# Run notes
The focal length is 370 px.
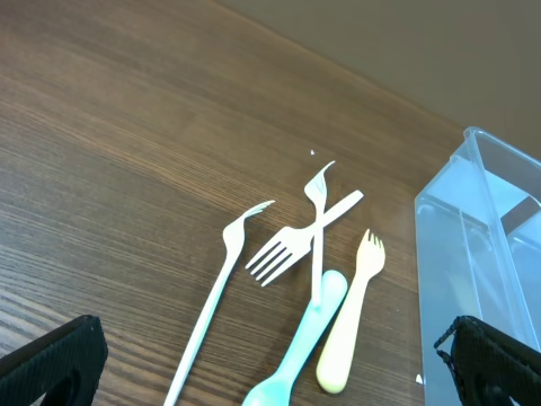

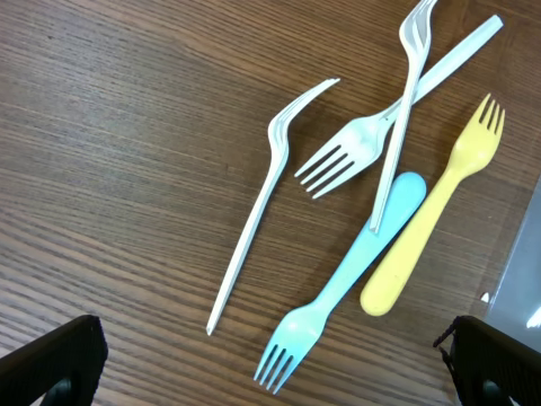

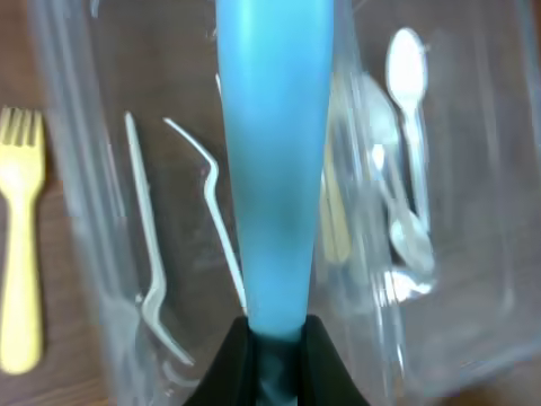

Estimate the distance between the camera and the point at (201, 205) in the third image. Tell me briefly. That's 266mm.
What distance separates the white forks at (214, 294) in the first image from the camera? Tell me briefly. It's roughly 241mm from the lens.
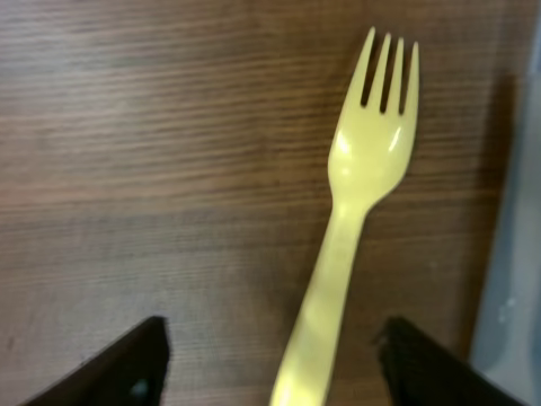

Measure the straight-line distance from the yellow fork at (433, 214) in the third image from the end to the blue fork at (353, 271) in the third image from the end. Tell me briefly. About 63mm apart.
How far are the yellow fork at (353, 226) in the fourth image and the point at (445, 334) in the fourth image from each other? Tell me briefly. Approximately 66mm.
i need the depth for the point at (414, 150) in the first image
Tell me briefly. About 489mm from the camera.
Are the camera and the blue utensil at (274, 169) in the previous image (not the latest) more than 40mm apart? yep
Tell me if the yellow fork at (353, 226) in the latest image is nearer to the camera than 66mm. nope
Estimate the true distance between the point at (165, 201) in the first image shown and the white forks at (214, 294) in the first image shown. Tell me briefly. Somewhere around 85mm.
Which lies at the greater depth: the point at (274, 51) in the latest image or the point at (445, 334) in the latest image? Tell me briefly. the point at (445, 334) in the latest image
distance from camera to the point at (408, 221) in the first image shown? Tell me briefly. Roughly 381mm.
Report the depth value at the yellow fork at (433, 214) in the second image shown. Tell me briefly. Looks like 227mm.
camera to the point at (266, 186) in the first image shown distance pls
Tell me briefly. It's about 333mm away.
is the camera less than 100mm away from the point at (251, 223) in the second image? nope
